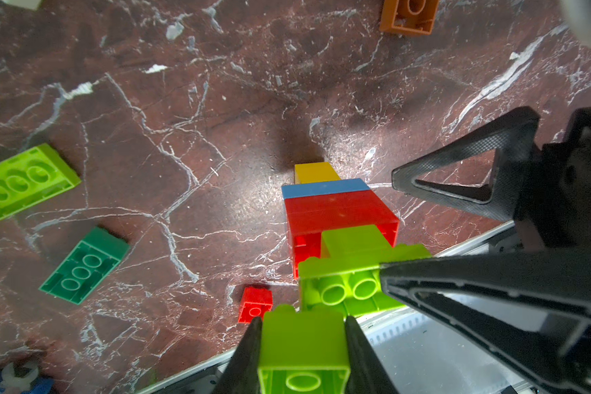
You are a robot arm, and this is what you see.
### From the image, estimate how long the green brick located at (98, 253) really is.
Estimated 6.9 cm.

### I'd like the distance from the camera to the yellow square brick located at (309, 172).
The yellow square brick located at (309, 172) sits about 19.3 cm away.

